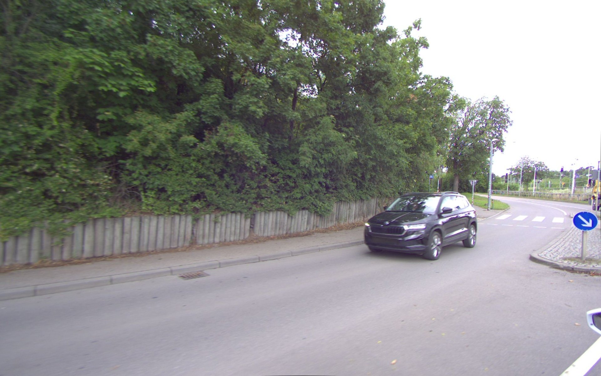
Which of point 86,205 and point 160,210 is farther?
point 160,210

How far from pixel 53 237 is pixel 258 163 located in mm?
5109

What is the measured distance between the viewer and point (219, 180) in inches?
323

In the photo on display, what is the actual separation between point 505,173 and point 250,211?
7941 cm

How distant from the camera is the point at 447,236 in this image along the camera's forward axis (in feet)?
26.1

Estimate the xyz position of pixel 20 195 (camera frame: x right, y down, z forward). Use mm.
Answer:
(-5408, 96, 5913)

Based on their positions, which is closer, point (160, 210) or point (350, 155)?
point (160, 210)

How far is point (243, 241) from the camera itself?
8664 mm

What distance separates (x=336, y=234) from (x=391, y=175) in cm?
684

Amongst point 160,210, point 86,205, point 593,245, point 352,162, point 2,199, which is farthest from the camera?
point 352,162

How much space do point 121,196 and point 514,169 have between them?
78.4 metres

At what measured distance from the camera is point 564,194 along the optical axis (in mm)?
52845

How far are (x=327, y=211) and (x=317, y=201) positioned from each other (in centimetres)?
56

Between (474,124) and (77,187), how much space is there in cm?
4498

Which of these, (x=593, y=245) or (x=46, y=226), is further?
(x=593, y=245)

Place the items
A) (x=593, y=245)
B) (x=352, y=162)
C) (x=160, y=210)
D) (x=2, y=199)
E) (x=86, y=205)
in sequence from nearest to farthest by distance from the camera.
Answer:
(x=2, y=199) < (x=86, y=205) < (x=160, y=210) < (x=593, y=245) < (x=352, y=162)

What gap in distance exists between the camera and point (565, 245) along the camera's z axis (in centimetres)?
821

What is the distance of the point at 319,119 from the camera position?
9613 millimetres

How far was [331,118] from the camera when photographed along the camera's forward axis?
9363 millimetres

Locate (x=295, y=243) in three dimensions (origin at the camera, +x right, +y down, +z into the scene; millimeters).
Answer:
(-211, 1447, 8740)

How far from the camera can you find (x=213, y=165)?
26.5 ft

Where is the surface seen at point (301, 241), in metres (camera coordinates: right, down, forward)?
(-0.03, 1.43, 9.05)

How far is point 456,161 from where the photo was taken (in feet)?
147
